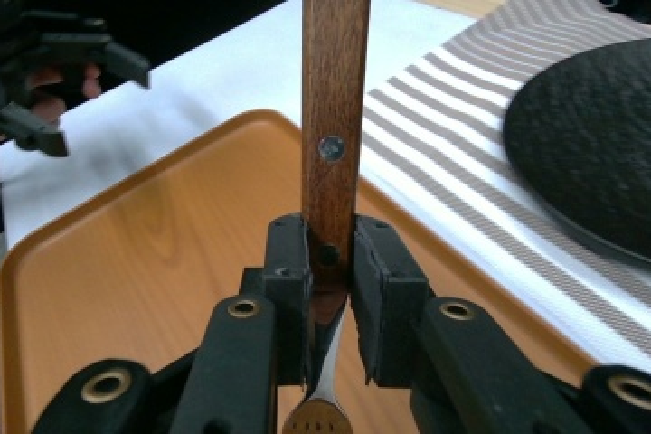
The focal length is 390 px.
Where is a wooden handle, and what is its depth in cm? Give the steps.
Location: (335, 20)
Edges: (303, 144), (359, 146)
Span in pixels = sqrt((359 - 303)^2 + (146 - 144)^2) = 56 px
True span: about 1.2 cm
Distance = focal length * true span / span in pixels = 390 * 1.2 / 56 = 8.4 cm
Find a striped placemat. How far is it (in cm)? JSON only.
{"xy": [434, 160], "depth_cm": 29.1}
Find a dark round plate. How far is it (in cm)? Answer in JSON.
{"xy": [588, 116], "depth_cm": 27.0}
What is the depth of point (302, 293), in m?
0.071
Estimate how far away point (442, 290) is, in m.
0.221
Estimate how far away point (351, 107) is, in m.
0.081
